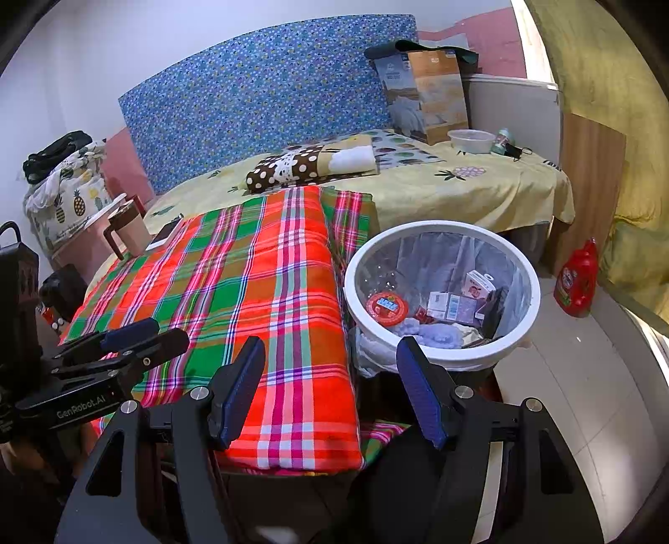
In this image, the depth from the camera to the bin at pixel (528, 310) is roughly 20.4 cm.
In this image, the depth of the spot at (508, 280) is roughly 29.0 cm.
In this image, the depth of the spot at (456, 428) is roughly 6.2 cm.
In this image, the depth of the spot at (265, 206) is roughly 52.7 cm.
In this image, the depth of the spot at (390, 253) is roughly 37.5 cm.
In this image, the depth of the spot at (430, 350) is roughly 20.6 cm.
